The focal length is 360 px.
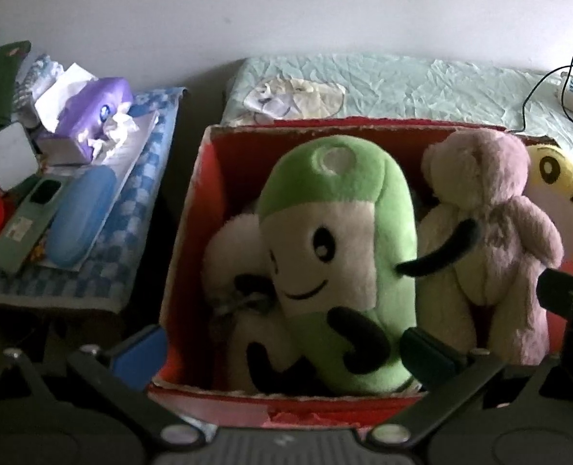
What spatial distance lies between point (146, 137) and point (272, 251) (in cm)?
39.5

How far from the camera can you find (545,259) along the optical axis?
16.7 centimetres

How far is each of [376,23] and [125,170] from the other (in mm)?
467

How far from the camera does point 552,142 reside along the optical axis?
0.233 meters

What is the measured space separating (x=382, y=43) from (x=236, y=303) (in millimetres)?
554

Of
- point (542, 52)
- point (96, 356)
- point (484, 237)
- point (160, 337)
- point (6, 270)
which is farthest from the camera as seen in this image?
point (542, 52)

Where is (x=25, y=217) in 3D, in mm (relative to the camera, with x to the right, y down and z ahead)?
(-344, -23, 385)

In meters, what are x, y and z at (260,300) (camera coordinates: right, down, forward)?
(-0.014, 0.037, 0.195)

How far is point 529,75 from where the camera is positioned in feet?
1.751

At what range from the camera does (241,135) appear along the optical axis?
0.843 feet

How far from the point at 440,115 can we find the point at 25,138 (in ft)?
1.840

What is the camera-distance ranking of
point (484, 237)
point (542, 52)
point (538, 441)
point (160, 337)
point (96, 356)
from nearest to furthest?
1. point (538, 441)
2. point (96, 356)
3. point (160, 337)
4. point (484, 237)
5. point (542, 52)

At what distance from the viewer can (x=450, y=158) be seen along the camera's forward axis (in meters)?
0.190

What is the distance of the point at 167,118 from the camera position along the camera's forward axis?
1.675 ft

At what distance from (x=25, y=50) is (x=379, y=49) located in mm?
611

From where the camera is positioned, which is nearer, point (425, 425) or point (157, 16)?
point (425, 425)

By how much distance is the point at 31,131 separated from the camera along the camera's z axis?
437mm

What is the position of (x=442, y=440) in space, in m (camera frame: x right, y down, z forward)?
(0.029, 0.038, 0.054)

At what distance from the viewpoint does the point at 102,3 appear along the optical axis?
479 mm

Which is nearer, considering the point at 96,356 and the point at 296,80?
the point at 96,356

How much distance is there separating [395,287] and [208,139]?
0.568 feet

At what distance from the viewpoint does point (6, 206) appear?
1.331 ft
